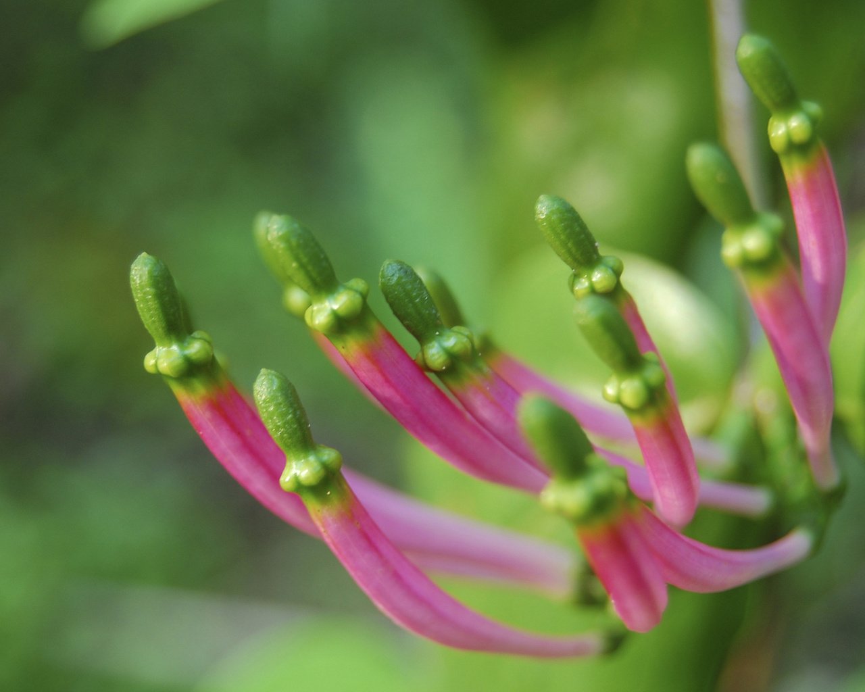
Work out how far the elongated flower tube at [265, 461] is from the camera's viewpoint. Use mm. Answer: about 113 mm
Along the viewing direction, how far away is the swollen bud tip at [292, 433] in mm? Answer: about 104 mm
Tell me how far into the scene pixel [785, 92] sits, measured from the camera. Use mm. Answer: about 107 mm
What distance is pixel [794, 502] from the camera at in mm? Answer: about 131 mm
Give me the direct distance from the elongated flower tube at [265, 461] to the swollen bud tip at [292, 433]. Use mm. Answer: about 10 mm
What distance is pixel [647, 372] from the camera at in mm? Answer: about 100 mm
